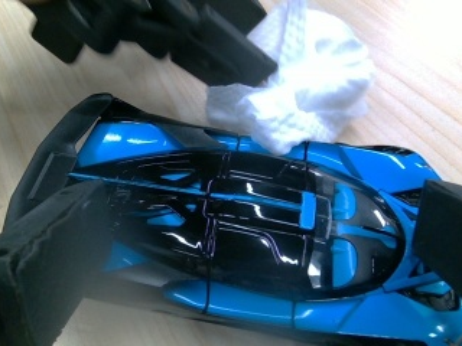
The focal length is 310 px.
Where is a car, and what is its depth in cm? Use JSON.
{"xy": [263, 238], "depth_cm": 8.7}
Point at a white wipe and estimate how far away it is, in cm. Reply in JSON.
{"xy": [290, 111], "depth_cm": 11.4}
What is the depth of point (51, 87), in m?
0.166
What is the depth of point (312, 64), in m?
0.121
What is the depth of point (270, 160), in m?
0.101
